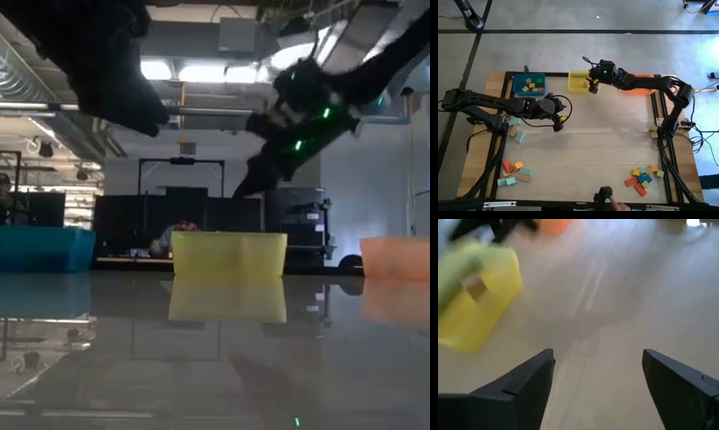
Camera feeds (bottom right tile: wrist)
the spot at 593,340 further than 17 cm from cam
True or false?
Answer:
True.
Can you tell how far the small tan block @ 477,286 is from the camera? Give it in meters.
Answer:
0.285 m.
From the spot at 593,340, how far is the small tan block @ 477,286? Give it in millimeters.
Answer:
197 mm.
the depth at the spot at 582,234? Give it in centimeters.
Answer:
44.1 cm.
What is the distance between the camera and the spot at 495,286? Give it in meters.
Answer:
0.293 m.
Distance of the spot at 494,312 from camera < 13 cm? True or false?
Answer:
False.
